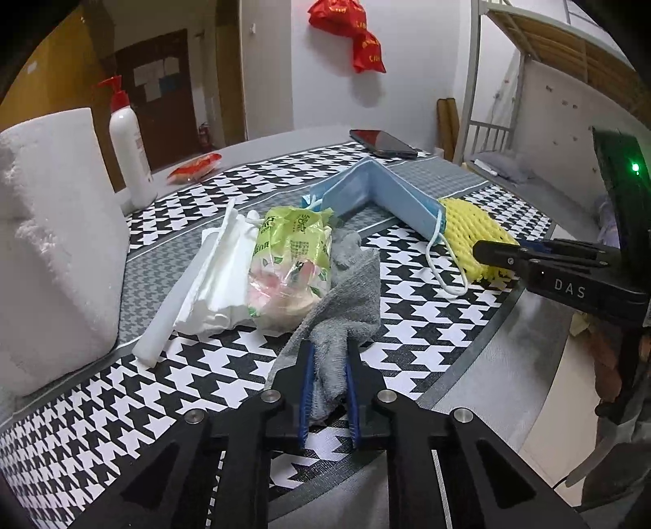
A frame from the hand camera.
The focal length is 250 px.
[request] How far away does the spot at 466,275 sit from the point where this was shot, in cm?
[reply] 17.4 centimeters
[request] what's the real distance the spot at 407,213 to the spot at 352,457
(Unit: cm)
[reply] 18.4 centimeters
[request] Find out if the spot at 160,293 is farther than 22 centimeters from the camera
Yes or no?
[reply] No
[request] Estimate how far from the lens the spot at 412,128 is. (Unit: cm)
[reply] 161.8 centimeters
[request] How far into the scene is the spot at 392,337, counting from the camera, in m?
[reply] 0.139 meters
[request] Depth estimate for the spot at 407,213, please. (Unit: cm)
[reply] 20.1 centimeters
